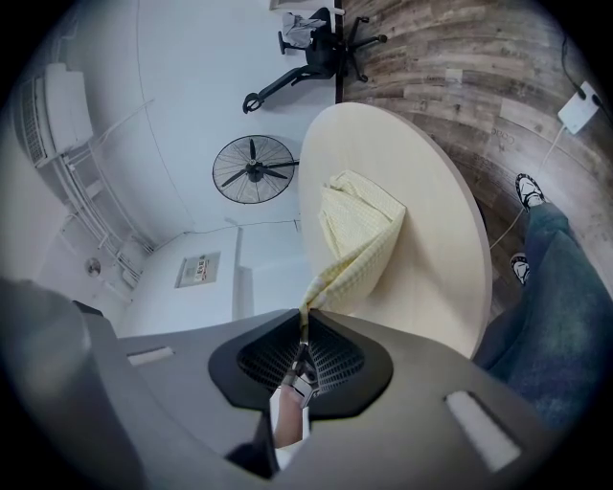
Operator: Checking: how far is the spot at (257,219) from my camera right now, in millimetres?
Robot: I'd estimate 1976 millimetres.
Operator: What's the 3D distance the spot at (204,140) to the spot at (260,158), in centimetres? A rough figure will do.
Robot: approx 68 centimetres
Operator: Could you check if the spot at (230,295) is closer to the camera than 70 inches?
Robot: Yes
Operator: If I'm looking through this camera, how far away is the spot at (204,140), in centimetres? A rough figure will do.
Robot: About 115 centimetres from the camera.
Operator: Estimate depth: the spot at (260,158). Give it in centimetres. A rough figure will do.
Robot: Close to 126 centimetres.
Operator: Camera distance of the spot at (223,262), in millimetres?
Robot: Depth: 1480 millimetres.
